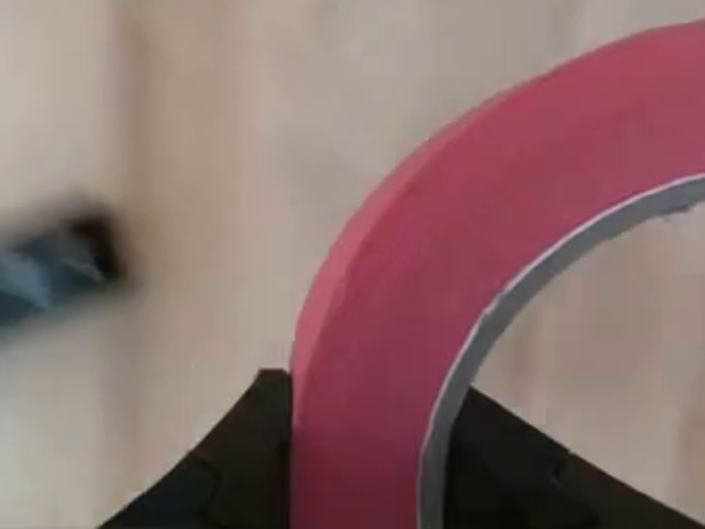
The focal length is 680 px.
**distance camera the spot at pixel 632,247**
19.3 cm

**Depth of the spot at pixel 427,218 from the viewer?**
8.3 cm

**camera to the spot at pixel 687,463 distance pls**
19.8 cm

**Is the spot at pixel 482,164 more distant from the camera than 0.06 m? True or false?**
true

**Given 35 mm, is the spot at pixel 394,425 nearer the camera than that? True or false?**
false

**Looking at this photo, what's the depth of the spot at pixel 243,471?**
6.9 cm

